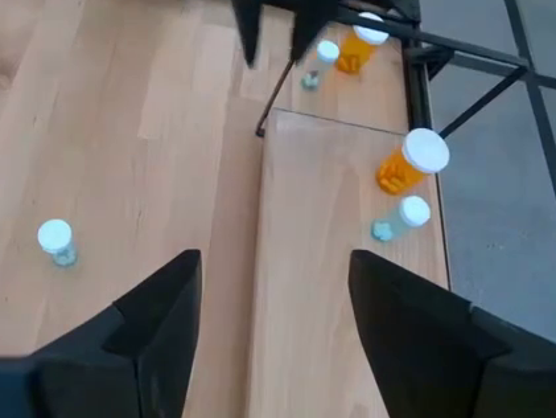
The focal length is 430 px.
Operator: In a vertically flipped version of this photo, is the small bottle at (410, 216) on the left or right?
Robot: right
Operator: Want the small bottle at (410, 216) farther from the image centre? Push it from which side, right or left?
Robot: left
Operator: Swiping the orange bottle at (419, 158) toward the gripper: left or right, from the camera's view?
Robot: left
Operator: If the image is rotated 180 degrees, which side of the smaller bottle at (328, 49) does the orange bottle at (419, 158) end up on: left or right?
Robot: left
